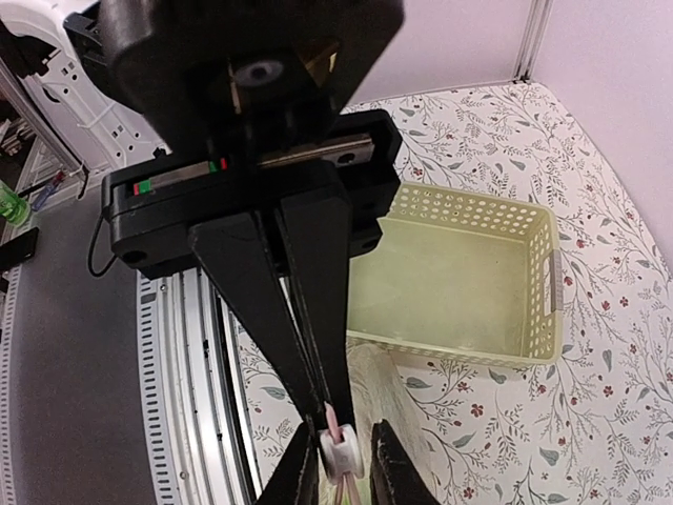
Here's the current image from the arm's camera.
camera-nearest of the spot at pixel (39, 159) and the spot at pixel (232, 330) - The spot at pixel (232, 330).
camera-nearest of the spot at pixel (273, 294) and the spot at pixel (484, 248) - The spot at pixel (273, 294).
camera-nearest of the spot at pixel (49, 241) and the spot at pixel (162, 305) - The spot at pixel (162, 305).
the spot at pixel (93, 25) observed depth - 14 cm.
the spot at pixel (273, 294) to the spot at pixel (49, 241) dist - 75 cm.
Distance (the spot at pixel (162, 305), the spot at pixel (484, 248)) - 48 cm.
